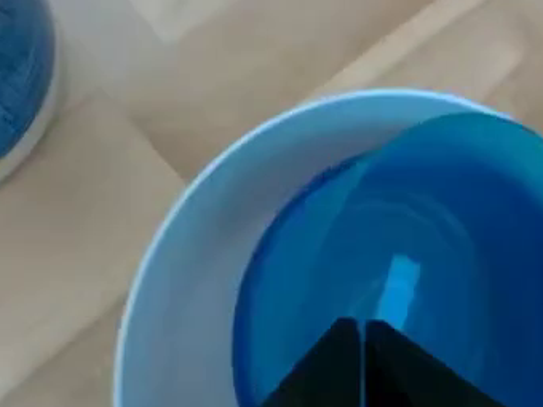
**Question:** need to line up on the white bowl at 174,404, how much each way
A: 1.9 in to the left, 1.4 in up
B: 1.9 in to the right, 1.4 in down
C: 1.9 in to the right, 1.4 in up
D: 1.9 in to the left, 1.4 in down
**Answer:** D

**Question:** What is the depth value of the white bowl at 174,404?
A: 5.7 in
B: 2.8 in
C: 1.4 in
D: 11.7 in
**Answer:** A

